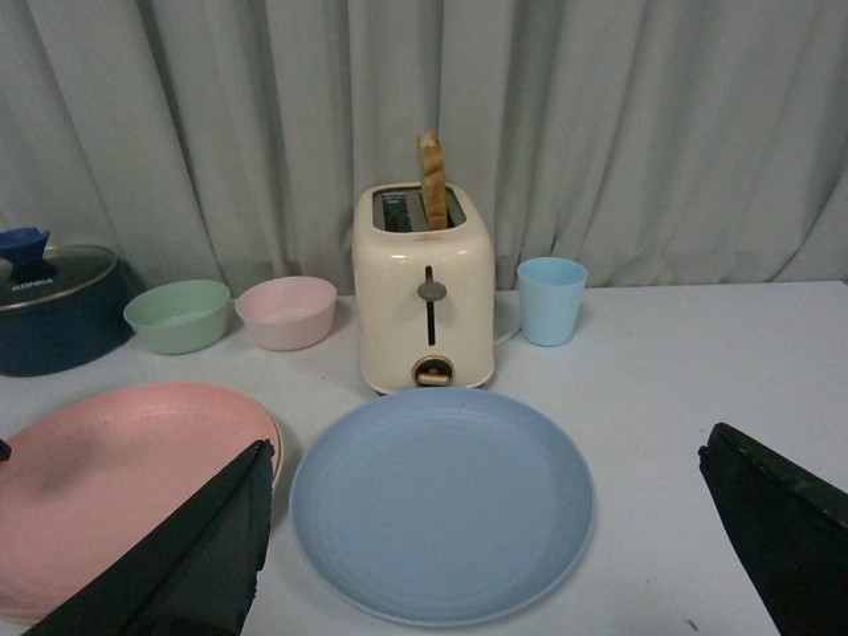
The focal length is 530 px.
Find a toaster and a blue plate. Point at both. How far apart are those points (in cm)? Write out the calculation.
Toaster: pixel (422, 278), depth ≈ 44.9 cm
Blue plate: pixel (443, 509), depth ≈ 40.2 cm
Offset across the image ≈ 18.0 cm
Depth offset = 44.9 - 40.2 = 4.7 cm
Total distance = sqrt(offset across the image^2 + depth offset^2) = sqrt(18.0^2 + 4.7^2) = 18.6 cm
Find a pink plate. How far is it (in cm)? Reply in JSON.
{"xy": [96, 473], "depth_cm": 44.4}
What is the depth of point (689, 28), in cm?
54.8
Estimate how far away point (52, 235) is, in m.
0.648
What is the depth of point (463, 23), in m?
0.522
